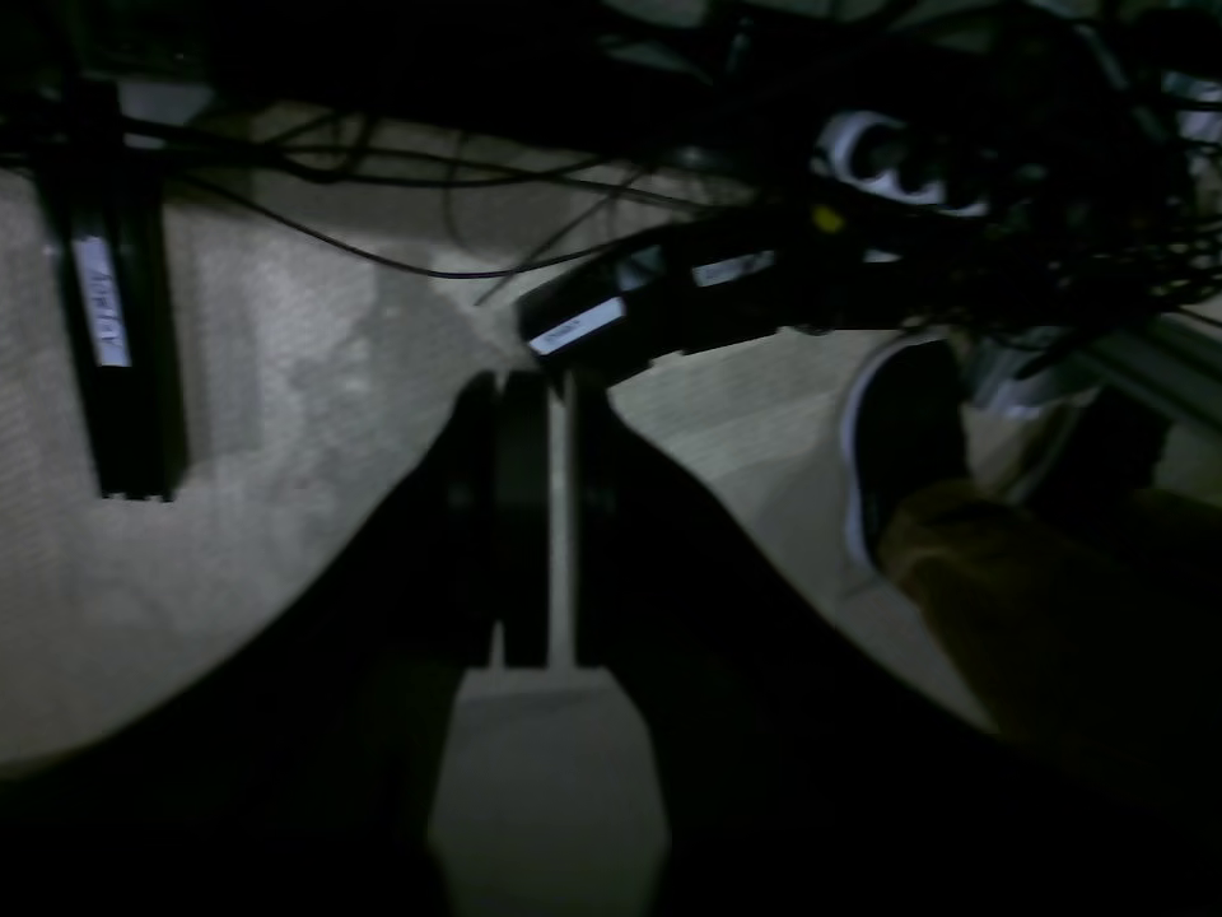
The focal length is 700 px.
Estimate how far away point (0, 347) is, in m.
0.522
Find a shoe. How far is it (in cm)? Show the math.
Pixel: (903, 441)
Edges: (839, 455), (964, 447)
Apparent size = √((964 − 839)² + (455 − 447)²) = 125 px
True size ≈ 12.1 cm
Distance = focal length × true size / apparent size = 700 × 12.1 / 125 = 67.8 cm
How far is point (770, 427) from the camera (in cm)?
66.5
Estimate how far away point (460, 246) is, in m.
0.559
